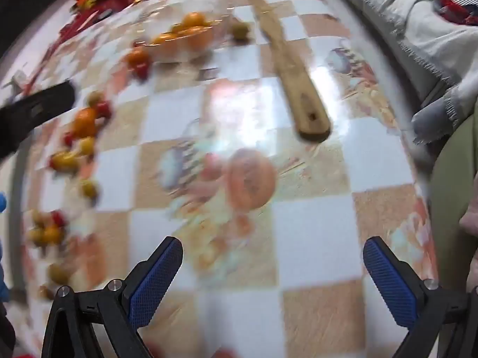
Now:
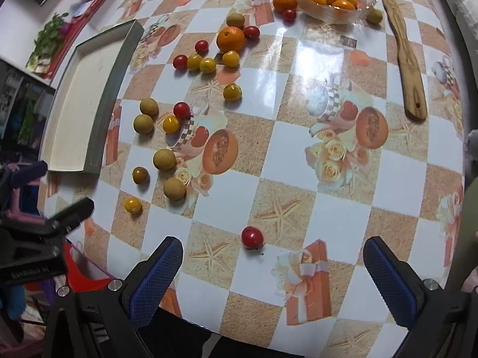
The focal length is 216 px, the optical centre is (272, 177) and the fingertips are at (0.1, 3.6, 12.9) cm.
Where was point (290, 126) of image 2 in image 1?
[146, 213]
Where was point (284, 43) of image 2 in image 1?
[135, 108]
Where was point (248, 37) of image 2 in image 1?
[102, 115]
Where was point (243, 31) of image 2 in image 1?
[95, 111]
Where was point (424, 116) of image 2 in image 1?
[327, 127]
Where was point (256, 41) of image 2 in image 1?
[109, 116]
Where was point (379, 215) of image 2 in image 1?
[296, 297]
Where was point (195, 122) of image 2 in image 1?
[71, 229]
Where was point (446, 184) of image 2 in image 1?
[393, 208]
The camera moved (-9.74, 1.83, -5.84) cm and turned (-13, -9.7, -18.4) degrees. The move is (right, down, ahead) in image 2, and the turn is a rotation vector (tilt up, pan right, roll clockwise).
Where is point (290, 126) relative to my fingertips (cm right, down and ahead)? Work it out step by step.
Match in image 1: (146, 213)
Lens distortion: too large to triangulate
Depth by eye ~ 23.5 cm
Right of the camera ~ 2.1 cm
Down from the camera ~ -5.7 cm
Offset = (right, down, depth) - fingertips = (2.1, -5.7, 23.5) - (0.1, 3.6, 12.9) = (2.0, -9.3, 10.6) cm
Would the fingertips close on that exact spot? no
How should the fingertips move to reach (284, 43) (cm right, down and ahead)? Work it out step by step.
Match in image 1: (135, 108)
Lens distortion: too large to triangulate
Depth by eye ~ 25.3 cm
Right of the camera ~ 1.6 cm
Down from the camera ~ -18.3 cm
Offset = (right, down, depth) - fingertips = (1.6, -18.3, 25.3) - (0.1, 3.6, 12.9) = (1.5, -21.9, 12.4) cm
Would the fingertips close on that exact spot? no
